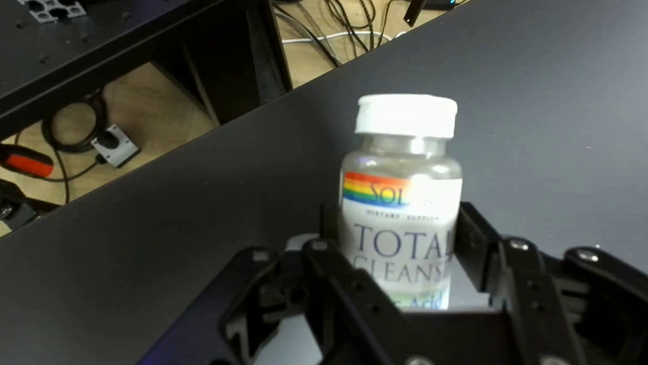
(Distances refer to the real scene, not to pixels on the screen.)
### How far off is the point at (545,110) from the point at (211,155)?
roughly 254 mm

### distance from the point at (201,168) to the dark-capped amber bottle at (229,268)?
I don't see the dark-capped amber bottle anywhere in the frame.

